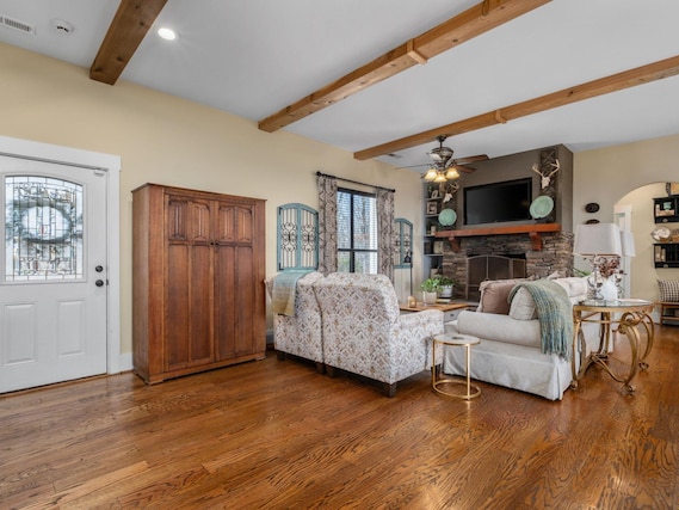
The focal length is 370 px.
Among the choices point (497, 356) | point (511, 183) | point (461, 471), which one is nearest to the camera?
point (461, 471)

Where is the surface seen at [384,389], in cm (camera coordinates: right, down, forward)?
(39, 114, 310)

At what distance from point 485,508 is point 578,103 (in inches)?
177

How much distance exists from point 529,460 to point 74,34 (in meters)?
4.56

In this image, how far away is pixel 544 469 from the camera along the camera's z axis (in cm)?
199

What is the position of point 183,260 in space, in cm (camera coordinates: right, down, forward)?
(-154, 6, 363)

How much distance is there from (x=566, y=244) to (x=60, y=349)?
684 centimetres

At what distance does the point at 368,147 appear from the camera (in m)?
6.06

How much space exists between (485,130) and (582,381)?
347 cm

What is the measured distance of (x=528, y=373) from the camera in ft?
10.0

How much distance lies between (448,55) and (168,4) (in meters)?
2.32

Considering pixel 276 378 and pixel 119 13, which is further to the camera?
pixel 276 378

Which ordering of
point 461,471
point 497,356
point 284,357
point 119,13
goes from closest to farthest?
1. point 461,471
2. point 119,13
3. point 497,356
4. point 284,357

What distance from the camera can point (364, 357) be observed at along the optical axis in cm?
323

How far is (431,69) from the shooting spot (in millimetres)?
3593

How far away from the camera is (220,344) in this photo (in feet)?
12.7

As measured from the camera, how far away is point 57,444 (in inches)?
91.9

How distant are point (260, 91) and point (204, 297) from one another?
2.30m

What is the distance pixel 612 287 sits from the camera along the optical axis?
3.53 metres

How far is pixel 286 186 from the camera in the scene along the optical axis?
5306 millimetres

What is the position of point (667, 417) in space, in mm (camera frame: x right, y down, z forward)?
(2359, 1167, 2607)

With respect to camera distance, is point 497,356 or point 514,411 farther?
point 497,356

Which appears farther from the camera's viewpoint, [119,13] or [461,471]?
[119,13]
